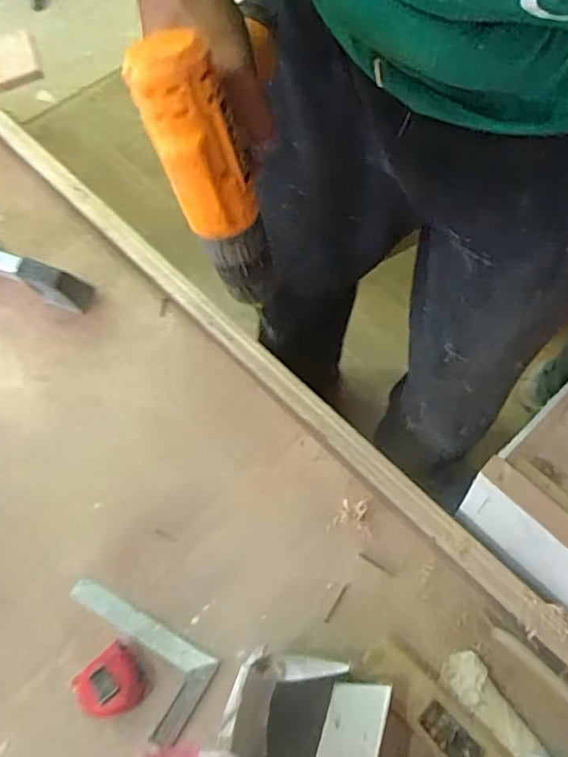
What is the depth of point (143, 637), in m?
0.669
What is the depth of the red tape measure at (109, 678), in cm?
63.7
